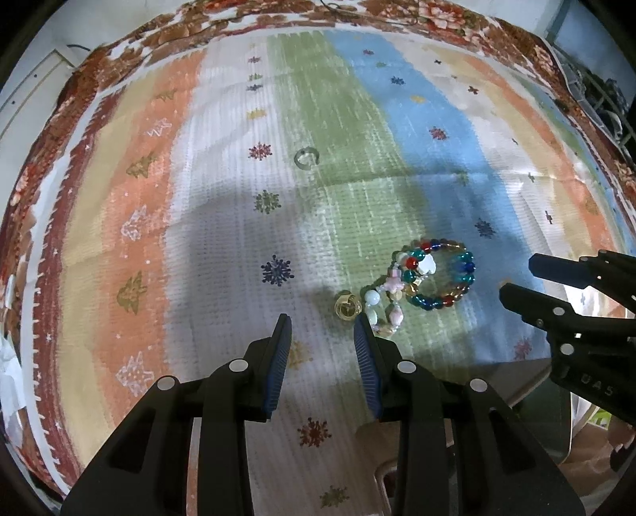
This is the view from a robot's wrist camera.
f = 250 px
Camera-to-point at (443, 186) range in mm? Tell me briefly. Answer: The depth is 205 millimetres.
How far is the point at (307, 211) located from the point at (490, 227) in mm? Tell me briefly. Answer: Roughly 174 millimetres.
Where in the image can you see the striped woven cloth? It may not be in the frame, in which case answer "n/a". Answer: (223, 222)
